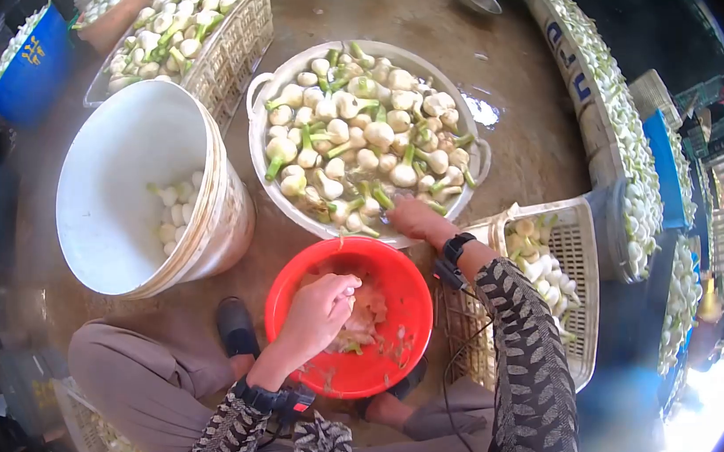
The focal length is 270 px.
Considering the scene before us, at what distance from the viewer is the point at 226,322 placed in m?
0.566

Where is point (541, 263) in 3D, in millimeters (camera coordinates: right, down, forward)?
(441, 91, 554)

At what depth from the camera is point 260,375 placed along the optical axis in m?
0.270

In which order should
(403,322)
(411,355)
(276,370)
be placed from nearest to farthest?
(276,370), (411,355), (403,322)

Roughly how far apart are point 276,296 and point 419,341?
0.269 meters

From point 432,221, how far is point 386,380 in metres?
0.303

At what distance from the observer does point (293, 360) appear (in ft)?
0.918

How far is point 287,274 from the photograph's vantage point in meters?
0.426

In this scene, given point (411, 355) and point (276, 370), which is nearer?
point (276, 370)

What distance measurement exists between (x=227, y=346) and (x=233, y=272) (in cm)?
18.8

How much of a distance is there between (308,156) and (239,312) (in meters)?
0.403

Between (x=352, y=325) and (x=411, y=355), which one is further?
(x=352, y=325)

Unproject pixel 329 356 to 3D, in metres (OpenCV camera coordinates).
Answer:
(-0.071, 0.290, 0.548)

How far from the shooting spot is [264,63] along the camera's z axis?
695 mm

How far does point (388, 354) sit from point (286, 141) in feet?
1.606

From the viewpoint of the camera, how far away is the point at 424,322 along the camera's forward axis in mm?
464

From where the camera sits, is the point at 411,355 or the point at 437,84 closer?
the point at 411,355

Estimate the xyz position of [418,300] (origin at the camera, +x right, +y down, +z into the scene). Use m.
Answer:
(0.105, 0.138, 0.480)

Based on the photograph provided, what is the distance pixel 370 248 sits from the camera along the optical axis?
18.48 inches

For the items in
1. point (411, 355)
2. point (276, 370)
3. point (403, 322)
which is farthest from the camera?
point (403, 322)

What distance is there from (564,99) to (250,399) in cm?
152.3

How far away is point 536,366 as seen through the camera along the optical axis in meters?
0.208

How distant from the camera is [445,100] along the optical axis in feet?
1.930
